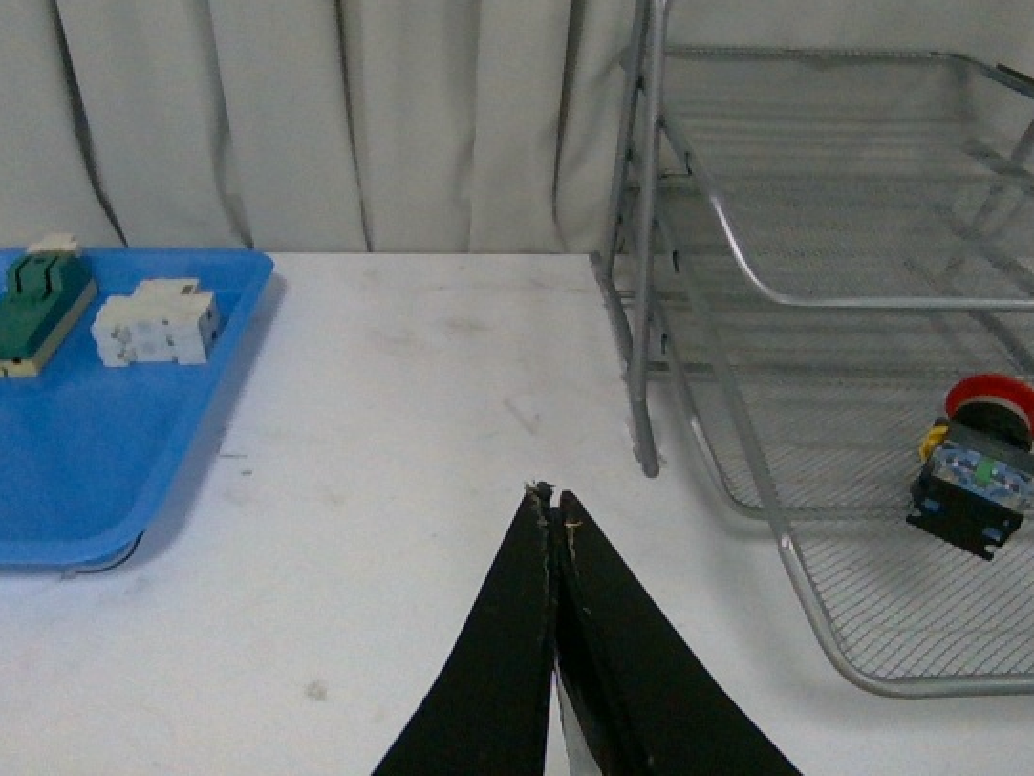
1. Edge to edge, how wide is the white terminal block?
8.5 cm
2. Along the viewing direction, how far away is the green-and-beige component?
57.3 cm
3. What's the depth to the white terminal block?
54.5 cm
